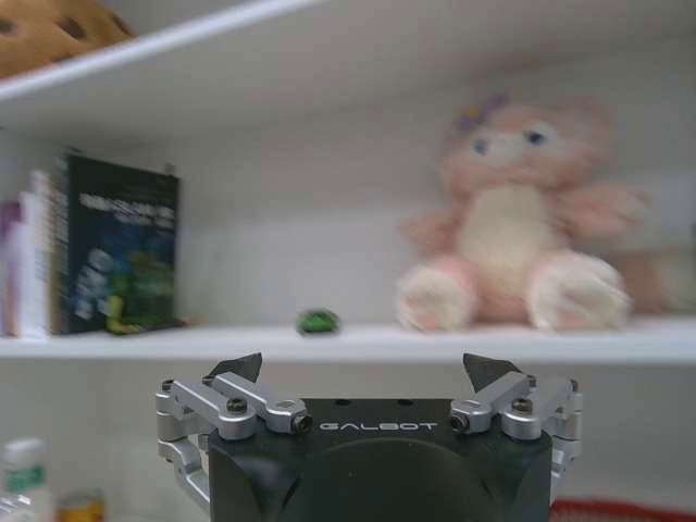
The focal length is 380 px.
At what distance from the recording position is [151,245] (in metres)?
0.591

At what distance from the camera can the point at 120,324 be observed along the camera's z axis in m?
0.520

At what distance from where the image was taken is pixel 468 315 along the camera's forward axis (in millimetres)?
365

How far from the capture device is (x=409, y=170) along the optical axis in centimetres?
58.1

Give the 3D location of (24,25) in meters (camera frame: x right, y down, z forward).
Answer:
(-0.464, -0.319, 0.545)

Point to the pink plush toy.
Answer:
(511, 223)

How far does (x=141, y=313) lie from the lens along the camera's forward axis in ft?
1.848

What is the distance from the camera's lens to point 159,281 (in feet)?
1.942

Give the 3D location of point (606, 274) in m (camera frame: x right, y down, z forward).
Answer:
(0.205, 0.022, 0.294)

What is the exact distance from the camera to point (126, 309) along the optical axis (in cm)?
54.8

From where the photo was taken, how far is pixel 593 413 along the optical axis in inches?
18.61
